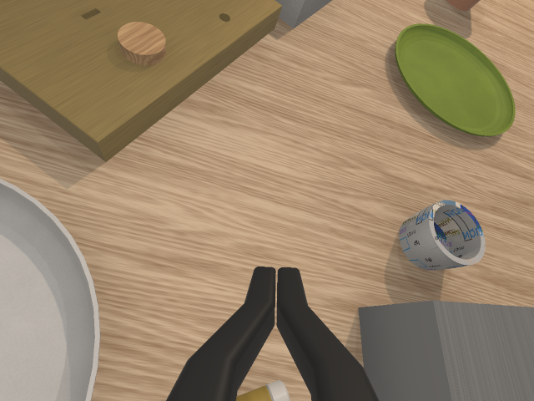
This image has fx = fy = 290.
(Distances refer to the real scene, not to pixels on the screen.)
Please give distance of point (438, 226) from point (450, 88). 6.5 in
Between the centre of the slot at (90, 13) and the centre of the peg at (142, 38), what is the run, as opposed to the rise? 1.5 in
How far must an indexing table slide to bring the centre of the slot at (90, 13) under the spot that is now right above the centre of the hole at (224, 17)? 3.5 in
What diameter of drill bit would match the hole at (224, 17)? 0.3 in
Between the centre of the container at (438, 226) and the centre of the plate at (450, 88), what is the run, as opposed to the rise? 7.6 in
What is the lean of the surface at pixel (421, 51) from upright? 90 degrees
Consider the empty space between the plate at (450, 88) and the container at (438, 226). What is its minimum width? 3.9 in
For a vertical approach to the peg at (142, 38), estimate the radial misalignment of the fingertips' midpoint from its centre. 6.4 in
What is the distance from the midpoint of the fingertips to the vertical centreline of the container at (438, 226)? 5.3 in
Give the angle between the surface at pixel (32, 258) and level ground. 0 degrees
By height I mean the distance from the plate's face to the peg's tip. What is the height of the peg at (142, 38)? 0.3 in
